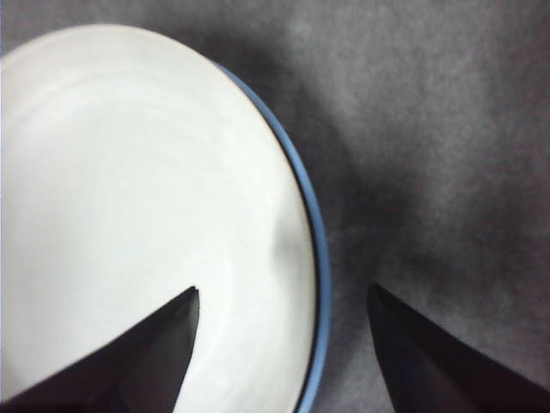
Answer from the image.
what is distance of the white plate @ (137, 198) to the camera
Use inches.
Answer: Roughly 7.0 inches
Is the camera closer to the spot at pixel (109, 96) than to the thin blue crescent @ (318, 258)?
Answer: No
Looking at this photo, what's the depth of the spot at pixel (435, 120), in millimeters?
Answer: Roughly 139 millimeters
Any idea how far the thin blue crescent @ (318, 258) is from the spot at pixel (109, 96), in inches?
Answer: Roughly 4.9 inches
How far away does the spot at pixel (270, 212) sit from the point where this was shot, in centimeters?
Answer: Roughly 14.8 centimeters
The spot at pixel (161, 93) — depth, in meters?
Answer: Roughly 0.166 meters
